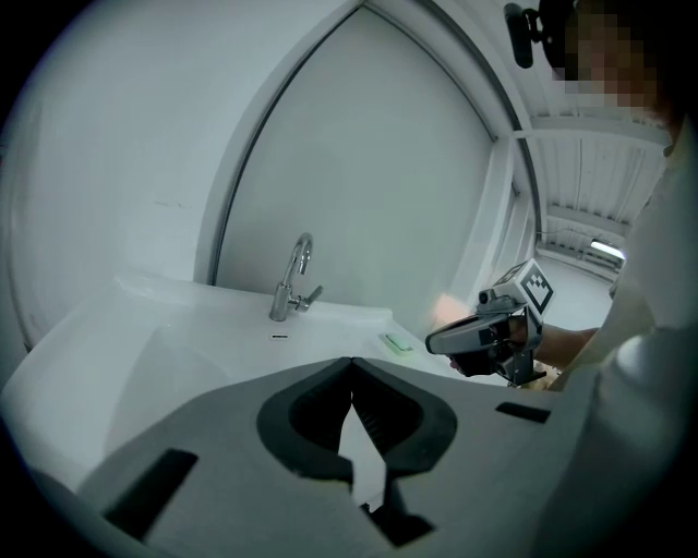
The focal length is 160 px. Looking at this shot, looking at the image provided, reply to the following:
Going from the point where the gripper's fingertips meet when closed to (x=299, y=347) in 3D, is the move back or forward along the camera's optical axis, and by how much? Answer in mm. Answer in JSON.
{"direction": "forward", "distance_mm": 341}

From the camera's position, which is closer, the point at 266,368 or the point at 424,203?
the point at 266,368

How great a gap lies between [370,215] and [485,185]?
131.3 centimetres

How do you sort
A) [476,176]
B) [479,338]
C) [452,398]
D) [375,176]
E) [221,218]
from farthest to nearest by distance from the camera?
[476,176] → [375,176] → [221,218] → [479,338] → [452,398]

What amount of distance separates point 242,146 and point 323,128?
12.45 inches

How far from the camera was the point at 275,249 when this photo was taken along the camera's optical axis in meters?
0.59

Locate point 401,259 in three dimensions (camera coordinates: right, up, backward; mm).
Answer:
(293, 103, -896)

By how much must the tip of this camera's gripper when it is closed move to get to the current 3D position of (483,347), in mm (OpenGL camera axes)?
(143, -25, -38)

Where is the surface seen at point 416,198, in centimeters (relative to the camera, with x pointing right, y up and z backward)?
(36.1, 43.3, -81.0)

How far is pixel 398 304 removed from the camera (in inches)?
39.49

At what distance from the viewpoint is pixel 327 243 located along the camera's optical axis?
2.216ft

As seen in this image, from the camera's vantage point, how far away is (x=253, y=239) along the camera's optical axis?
21.33 inches

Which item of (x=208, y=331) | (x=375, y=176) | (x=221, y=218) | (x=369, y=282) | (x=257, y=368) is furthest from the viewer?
(x=369, y=282)

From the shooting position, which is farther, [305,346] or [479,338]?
[305,346]

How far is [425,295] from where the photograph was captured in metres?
1.12

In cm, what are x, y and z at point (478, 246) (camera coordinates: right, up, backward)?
(107.6, 26.3, -116.2)

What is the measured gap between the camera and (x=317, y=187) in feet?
1.92

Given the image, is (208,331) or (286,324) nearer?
(208,331)

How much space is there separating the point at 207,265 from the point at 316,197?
465 millimetres

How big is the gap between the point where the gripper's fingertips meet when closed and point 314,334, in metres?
0.40

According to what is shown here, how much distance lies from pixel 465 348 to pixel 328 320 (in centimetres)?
47.5

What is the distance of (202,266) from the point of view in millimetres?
412

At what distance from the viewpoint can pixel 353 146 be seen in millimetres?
585

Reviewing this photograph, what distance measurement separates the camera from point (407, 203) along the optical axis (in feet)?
2.60

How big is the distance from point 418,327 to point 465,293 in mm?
497

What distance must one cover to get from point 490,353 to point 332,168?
724 millimetres

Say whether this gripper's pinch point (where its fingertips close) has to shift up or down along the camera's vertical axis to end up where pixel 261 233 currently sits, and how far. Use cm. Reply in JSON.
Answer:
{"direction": "up", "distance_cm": 21.6}
